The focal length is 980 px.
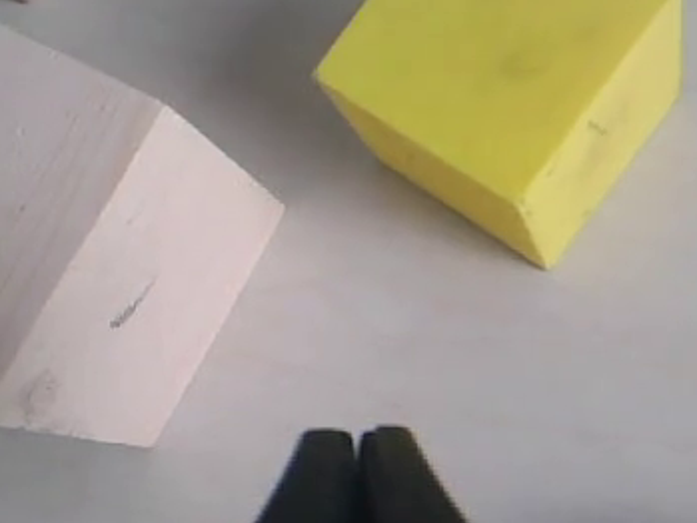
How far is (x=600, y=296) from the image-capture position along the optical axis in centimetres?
25.8

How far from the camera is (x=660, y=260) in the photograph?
0.837 feet

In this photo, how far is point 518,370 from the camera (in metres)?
0.259

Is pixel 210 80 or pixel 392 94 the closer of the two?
pixel 392 94

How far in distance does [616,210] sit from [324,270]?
0.083 metres

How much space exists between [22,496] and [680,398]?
7.43 inches

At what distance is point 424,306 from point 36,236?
105mm

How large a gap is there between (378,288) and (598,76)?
0.310ft

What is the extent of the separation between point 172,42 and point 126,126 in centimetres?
10.6

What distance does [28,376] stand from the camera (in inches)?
8.76

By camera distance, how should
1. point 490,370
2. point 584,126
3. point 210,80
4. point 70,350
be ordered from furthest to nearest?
1. point 210,80
2. point 490,370
3. point 70,350
4. point 584,126

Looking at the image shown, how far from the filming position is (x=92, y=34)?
0.331m

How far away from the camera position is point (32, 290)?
0.722ft

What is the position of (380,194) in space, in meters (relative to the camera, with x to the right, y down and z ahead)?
(0.009, -0.019, 0.284)

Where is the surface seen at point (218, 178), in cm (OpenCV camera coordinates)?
(-3.3, -2.1, 25.2)

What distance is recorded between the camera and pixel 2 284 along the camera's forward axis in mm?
220

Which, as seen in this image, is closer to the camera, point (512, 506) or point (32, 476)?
point (512, 506)

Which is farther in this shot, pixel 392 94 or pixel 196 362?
pixel 196 362

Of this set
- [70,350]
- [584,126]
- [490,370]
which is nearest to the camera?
[584,126]

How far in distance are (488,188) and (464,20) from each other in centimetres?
4.0

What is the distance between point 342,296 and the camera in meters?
0.280

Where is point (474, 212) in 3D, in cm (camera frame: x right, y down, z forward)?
(3.3, -1.3, 25.5)

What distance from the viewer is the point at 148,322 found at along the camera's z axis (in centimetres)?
25.6
